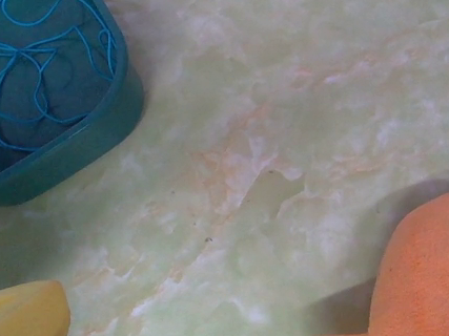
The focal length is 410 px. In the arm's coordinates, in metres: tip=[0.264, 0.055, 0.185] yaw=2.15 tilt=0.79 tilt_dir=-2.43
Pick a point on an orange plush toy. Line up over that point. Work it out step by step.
Orange plush toy: pixel (444, 289)
Going straight down, the gripper lands at: (306, 288)
Offset right in the picture ≈ 0.068 m
Offset up in the picture ≈ -0.002 m
Picture right, in the arm's axes = (cos(yaw), sin(yaw)) = (cos(2.15), sin(2.15)) = (-0.547, 0.837)
Picture up, in the arm's axes = (-sin(yaw), cos(yaw)) = (-0.837, -0.547)
Move = offset right × picture right + offset up × picture up = 0.068 × (-0.547, 0.837) + (-0.002) × (-0.837, -0.547) = (-0.036, 0.058) m
Goal = tip + move = (0.264, 0.055) + (-0.036, 0.058) = (0.228, 0.113) m
Distance to move = √((-0.036)² + 0.058²) = 0.068 m
Lined up before the move (within 0.02 m)? 0.068 ≥ 0.02, so no
